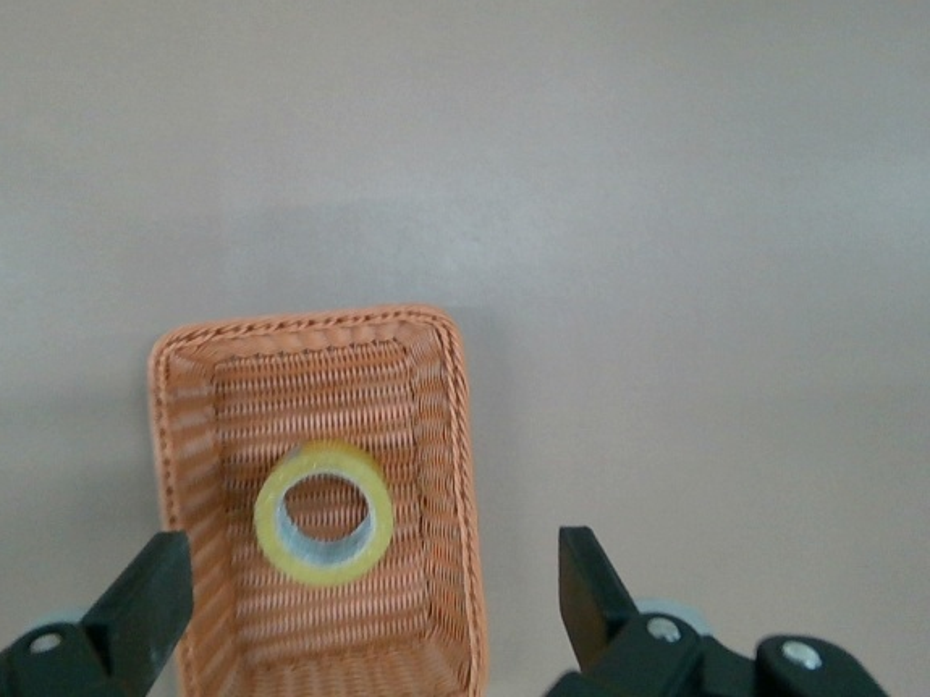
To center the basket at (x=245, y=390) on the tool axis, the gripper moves 133 millimeters to the left and 52 millimeters down.
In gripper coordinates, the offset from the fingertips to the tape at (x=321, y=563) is 65 millimeters to the left, 190 millimeters down and 336 millimeters forward.
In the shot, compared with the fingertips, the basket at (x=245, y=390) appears higher.
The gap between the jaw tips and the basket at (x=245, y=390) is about 399 millimeters.
